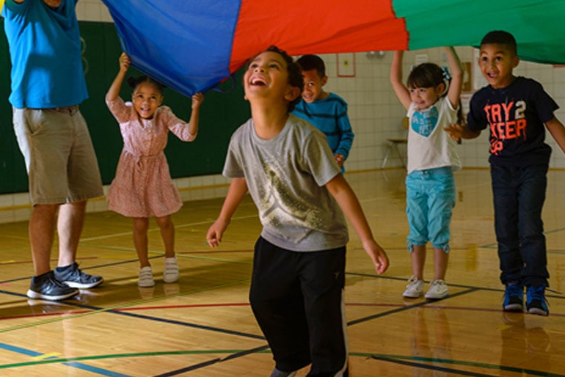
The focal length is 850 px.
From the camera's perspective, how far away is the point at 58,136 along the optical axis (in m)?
4.00

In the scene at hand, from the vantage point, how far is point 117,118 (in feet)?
14.5

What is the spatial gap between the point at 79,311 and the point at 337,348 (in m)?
1.73

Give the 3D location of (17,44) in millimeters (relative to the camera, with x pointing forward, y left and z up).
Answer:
(3986, 1239, 674)

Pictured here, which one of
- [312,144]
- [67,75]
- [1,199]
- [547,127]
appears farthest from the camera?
[1,199]

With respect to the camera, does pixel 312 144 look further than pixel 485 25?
No

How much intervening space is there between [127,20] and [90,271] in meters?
1.65

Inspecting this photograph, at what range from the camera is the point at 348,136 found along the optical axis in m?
3.87

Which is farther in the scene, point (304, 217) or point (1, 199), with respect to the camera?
point (1, 199)

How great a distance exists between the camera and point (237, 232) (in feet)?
20.5

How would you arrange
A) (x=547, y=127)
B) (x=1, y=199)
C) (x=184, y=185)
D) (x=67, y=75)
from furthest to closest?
(x=184, y=185) → (x=1, y=199) → (x=67, y=75) → (x=547, y=127)

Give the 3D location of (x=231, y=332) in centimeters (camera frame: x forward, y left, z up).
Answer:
(325, 19, -55)

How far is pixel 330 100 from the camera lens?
3854 mm

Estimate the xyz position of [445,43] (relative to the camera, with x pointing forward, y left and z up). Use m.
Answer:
(3.68, -0.70, 0.63)

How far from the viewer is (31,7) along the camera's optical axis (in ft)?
12.9

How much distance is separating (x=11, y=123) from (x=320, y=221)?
231 inches

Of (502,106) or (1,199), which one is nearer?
(502,106)

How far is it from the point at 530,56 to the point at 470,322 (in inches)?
48.3

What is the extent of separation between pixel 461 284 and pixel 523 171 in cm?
86

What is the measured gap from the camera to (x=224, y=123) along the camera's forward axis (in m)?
9.54

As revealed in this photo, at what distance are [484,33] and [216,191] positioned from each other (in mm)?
6082

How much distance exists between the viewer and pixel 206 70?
3.72 meters

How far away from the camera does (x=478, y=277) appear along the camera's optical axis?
4245 millimetres
